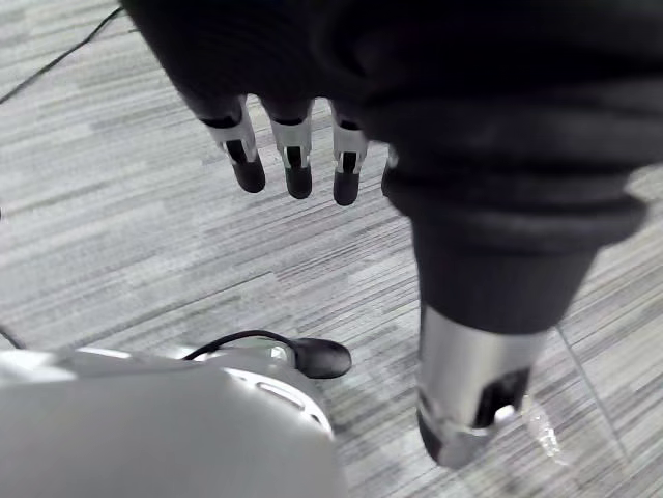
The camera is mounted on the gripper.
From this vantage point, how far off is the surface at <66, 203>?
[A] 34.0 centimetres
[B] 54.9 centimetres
B

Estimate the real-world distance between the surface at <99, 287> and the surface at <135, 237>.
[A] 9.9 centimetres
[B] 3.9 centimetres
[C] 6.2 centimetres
A

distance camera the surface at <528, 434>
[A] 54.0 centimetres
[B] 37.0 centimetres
A

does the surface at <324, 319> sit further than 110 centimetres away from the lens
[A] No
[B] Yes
A

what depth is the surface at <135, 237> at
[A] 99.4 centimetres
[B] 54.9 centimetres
B

